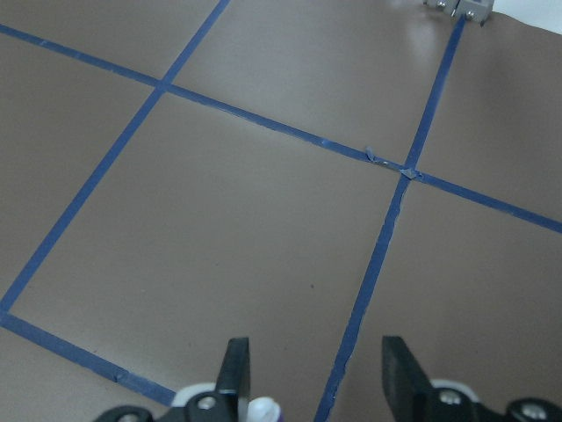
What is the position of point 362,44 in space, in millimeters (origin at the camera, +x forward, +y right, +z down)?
(427, 83, -176)

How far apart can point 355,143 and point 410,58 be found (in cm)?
12.6

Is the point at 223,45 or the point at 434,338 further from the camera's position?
the point at 223,45

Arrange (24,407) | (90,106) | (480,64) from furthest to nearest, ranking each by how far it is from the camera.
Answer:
1. (480,64)
2. (90,106)
3. (24,407)

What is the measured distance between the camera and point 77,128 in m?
0.373

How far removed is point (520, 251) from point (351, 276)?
141 millimetres

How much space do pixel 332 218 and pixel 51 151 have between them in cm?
25.5

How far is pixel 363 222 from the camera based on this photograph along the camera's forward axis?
1.111ft

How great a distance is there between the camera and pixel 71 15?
436mm

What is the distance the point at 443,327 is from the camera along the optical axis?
0.303 meters

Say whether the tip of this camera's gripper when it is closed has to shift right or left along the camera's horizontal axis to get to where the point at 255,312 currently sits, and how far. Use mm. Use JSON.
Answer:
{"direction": "left", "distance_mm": 33}

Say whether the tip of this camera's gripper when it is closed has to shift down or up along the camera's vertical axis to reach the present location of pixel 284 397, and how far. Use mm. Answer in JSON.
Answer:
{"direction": "down", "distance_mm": 70}

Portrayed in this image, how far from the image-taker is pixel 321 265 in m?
0.322

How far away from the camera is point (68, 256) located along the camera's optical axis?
320mm

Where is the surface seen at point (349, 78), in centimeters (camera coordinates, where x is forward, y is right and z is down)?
(40.7, 6.6, -13.4)

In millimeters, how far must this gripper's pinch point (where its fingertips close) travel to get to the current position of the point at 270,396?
140

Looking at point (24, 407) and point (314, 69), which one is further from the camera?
point (314, 69)

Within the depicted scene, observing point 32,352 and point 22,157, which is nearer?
point 32,352

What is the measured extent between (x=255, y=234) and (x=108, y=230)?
11.9 centimetres

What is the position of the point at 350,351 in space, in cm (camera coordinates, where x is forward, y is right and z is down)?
(29.5, 4.9, 10.0)

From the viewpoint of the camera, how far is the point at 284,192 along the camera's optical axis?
1.148 feet

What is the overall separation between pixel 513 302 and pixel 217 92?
315 mm

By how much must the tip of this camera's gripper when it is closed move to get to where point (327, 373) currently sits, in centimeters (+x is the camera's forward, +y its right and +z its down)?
(12.7, 1.9, 5.6)

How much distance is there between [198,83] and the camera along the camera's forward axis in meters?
0.399

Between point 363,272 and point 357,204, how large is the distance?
0.198 ft

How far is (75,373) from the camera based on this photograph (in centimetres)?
28.4

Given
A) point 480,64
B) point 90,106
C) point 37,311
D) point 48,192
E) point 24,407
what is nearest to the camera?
point 24,407
